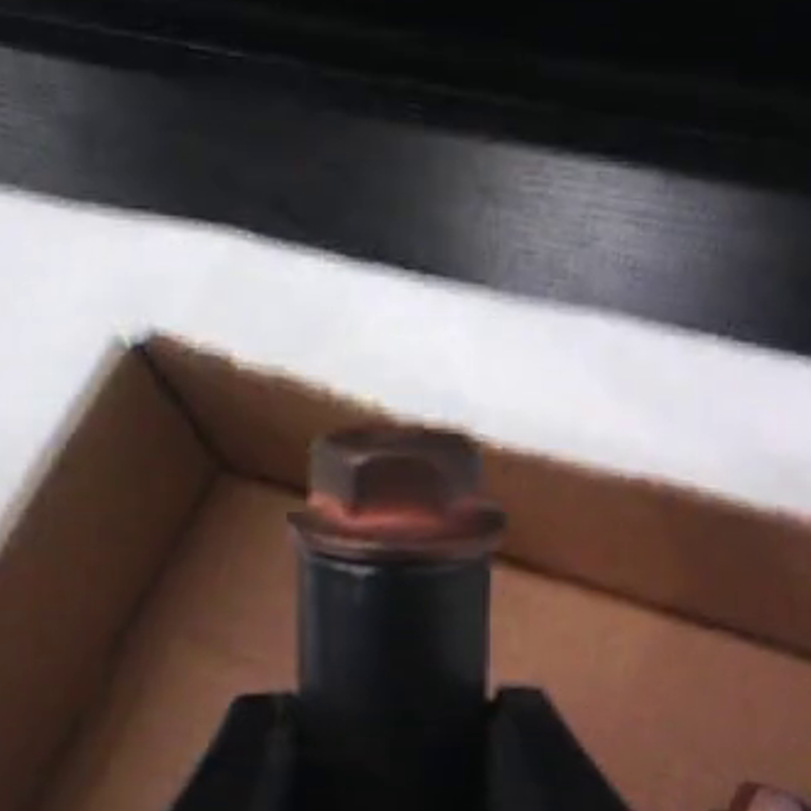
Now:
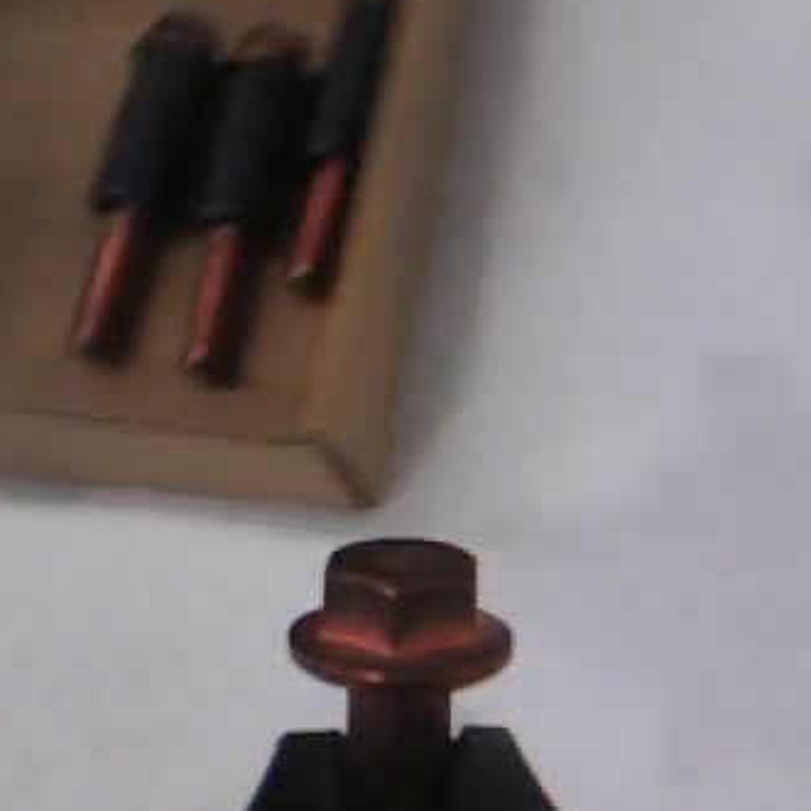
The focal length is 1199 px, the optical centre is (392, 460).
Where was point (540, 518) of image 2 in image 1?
out of view
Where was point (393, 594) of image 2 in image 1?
moved
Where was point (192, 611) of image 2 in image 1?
out of view
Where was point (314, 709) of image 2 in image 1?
out of view
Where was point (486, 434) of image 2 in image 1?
out of view
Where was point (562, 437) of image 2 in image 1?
out of view
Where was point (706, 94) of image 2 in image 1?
out of view
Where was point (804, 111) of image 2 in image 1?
out of view
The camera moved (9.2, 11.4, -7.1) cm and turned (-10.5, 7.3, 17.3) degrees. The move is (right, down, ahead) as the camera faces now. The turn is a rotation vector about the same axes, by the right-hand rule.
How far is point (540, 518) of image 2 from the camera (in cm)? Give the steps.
Match in image 1: out of view, so can't triangulate
Depth by eye ≈ 25.9 cm
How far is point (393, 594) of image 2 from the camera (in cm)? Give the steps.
Match in image 1: it moved, so can't triangulate
Depth by eye ≈ 9.4 cm
